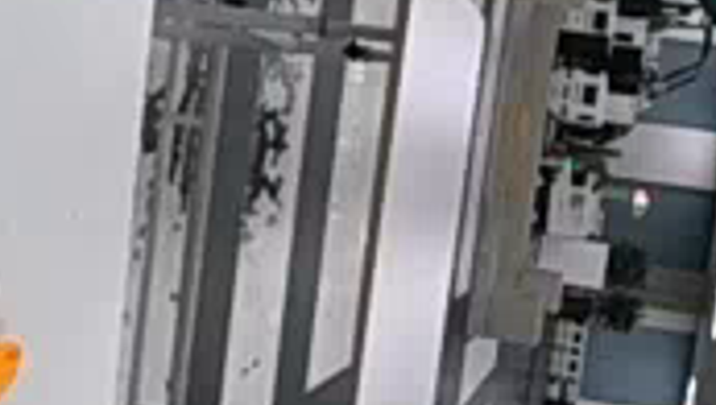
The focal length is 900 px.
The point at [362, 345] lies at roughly 1.30 m from the camera.
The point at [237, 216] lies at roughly 2.60 m from the camera.
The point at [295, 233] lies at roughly 3.07 m from the camera.
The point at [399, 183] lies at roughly 1.37 m from the camera.
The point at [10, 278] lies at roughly 0.55 m from the camera.
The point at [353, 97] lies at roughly 3.45 m from the camera.
